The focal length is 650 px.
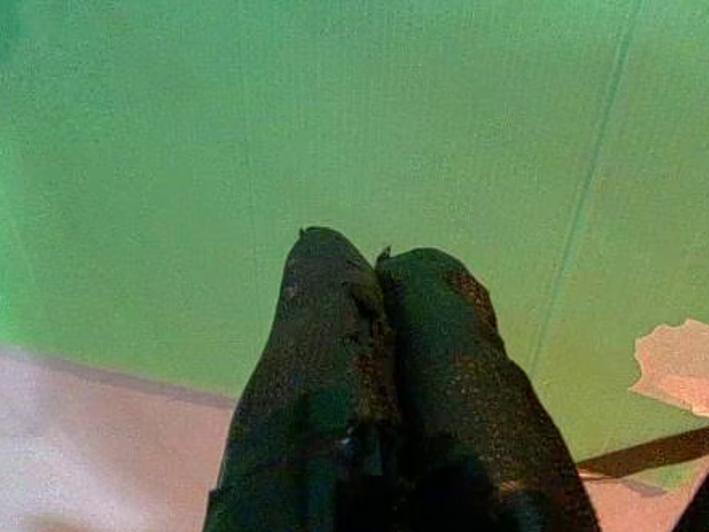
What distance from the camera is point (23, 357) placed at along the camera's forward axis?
36.1cm

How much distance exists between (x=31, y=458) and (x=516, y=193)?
38.0 centimetres

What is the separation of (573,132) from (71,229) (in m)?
0.212

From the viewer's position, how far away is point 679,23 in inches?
7.08

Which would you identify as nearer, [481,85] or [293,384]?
[293,384]

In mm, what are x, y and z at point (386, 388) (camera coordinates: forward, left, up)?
(68, -3, -12)

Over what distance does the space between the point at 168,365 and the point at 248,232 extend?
0.108 meters

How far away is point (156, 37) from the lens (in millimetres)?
216

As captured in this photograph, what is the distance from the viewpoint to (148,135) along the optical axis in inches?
9.56

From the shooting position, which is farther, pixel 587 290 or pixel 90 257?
pixel 90 257

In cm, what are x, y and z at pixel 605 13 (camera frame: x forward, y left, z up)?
(18.2, -7.1, 7.1)

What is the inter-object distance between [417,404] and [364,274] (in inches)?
0.78

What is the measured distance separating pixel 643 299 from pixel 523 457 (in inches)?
7.87

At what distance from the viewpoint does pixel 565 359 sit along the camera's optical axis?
10.53 inches

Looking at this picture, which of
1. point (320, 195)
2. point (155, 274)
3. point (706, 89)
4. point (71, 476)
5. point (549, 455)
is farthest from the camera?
point (71, 476)

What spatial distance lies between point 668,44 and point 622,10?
1.7 centimetres

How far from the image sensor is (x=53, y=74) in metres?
0.235

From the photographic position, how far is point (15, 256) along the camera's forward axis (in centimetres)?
30.6

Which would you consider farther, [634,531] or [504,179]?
[634,531]

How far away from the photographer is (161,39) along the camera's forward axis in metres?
0.215

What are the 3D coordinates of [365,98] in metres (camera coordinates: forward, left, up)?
(0.214, -0.004, 0.056)

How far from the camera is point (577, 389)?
0.908 feet

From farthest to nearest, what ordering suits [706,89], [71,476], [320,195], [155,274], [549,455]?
[71,476]
[155,274]
[320,195]
[706,89]
[549,455]
